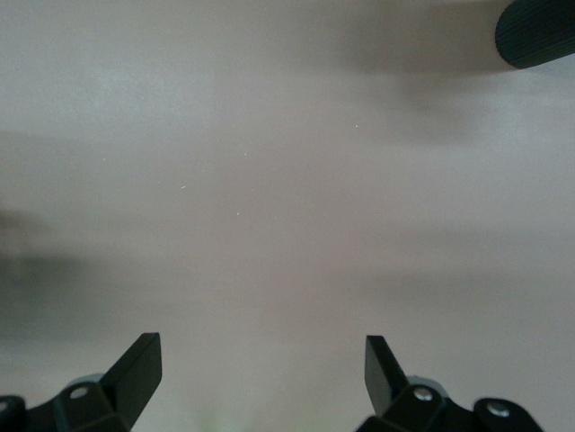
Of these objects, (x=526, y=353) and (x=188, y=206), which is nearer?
(x=188, y=206)

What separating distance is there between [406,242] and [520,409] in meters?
0.476

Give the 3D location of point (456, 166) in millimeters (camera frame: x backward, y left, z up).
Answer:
(-531, -256, 79)

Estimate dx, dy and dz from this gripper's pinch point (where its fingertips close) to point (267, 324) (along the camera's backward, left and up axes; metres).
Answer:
(-0.428, 0.028, -0.122)

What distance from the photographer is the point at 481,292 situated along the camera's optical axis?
22.47 inches

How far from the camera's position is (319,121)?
0.523m

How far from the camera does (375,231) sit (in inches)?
21.85

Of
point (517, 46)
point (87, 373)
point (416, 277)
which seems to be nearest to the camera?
point (517, 46)

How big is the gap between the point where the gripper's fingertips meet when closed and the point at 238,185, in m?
0.403

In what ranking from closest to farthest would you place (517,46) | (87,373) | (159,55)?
(517,46) → (159,55) → (87,373)

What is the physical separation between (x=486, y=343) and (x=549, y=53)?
447 mm

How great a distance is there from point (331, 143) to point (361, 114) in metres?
0.062

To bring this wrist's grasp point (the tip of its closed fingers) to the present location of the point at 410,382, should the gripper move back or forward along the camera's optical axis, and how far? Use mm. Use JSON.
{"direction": "back", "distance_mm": 48}

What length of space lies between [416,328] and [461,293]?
9.3cm

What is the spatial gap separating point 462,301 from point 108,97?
65.0cm

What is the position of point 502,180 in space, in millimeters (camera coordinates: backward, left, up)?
(-534, -329, 57)

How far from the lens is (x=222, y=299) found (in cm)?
58.5

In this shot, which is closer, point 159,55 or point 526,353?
point 159,55

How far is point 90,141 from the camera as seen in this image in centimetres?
53.7

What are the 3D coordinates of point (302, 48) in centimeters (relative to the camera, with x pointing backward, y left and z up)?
(-50.3, -1.8, 24.5)

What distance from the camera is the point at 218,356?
60.7 centimetres

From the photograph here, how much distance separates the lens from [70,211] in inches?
22.04

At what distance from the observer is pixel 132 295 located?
1.928 ft

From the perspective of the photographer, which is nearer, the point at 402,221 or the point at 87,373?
the point at 402,221

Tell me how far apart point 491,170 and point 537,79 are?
0.142 meters

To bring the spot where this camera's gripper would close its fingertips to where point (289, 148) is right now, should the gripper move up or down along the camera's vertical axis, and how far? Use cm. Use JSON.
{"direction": "up", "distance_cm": 16.6}

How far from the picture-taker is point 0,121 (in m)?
0.533
